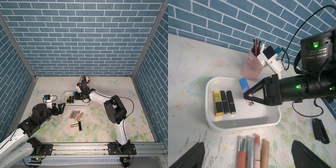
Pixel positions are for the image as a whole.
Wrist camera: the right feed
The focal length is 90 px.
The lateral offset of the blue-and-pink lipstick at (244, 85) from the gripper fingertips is 1 centimeter left.
